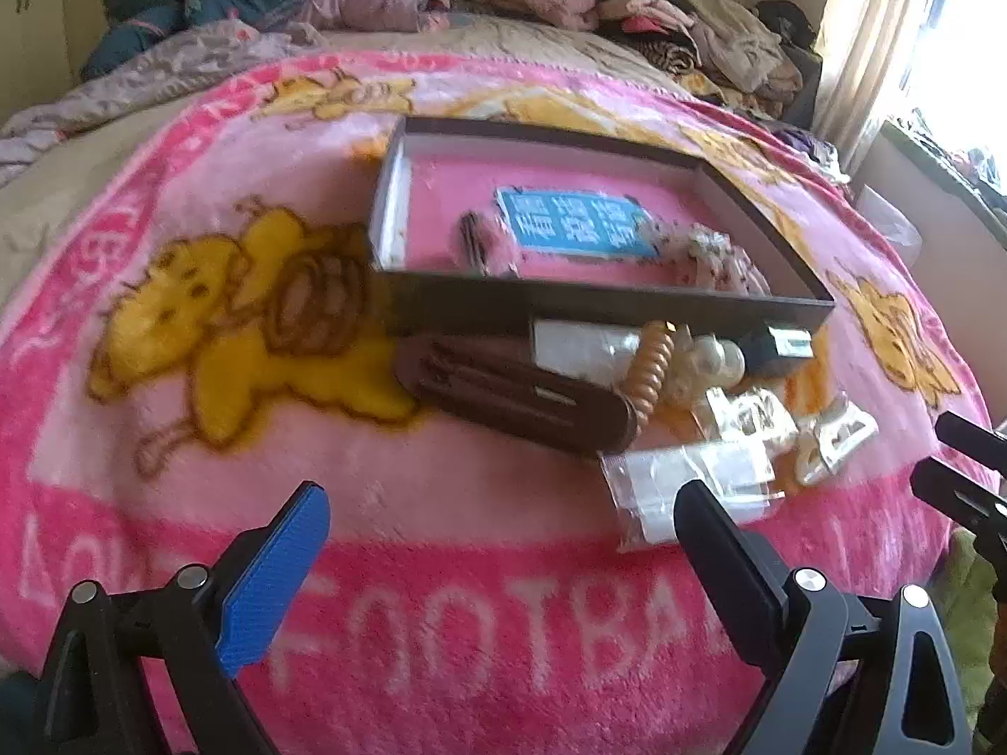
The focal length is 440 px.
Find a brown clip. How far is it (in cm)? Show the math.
Location: (509, 395)
Edges: (502, 431), (526, 363)
Apparent size = sqrt((526 - 502)^2 + (431 - 363)^2) = 72 px
Real size ≈ 3.2 cm
Depth = focal length * real size / apparent size = 440 * 3.2 / 72 = 19.6 cm
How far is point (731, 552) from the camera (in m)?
0.078
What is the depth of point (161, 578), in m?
0.128
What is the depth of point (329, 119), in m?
0.389
